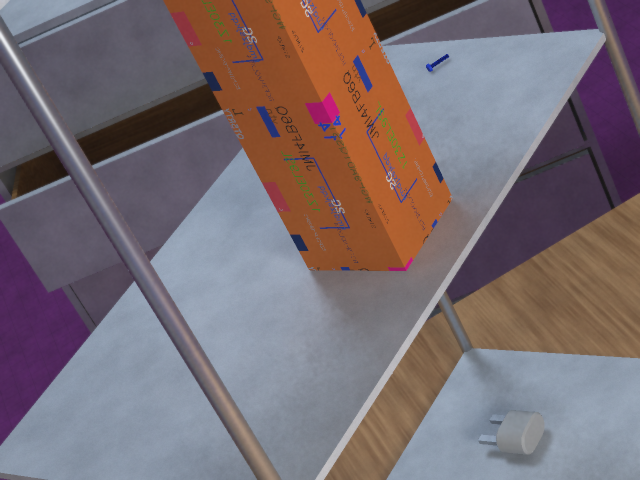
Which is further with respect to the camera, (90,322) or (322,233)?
(90,322)

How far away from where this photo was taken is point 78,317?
324.9cm

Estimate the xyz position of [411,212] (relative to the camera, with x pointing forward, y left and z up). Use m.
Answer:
(0.963, -0.054, 0.016)

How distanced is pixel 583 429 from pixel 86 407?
1.438 feet

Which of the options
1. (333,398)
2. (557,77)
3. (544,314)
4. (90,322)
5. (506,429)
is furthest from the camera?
(90,322)

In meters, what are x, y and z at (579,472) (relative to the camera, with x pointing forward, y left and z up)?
(1.222, -0.194, -0.174)

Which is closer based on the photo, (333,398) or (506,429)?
(333,398)

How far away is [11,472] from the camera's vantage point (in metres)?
0.966

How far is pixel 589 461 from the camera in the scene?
1226mm

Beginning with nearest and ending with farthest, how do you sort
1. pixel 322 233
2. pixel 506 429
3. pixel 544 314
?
pixel 322 233
pixel 506 429
pixel 544 314

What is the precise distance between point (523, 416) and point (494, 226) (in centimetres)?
115.7

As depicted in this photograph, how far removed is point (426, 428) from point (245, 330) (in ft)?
1.278

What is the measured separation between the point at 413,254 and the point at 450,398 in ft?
1.342

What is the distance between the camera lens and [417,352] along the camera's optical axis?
1.427 m

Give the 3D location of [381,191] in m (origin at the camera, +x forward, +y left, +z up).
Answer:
(0.939, -0.035, 0.028)

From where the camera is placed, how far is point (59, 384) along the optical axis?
102.0cm

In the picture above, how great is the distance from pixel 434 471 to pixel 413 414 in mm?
84

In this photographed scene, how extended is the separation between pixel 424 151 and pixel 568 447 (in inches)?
14.49

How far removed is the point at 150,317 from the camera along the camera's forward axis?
103.7cm

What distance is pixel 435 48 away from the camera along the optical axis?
45.74 inches

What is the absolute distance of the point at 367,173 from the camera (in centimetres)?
92.8

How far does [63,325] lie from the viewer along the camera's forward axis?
324.9 centimetres

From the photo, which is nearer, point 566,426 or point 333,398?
point 333,398
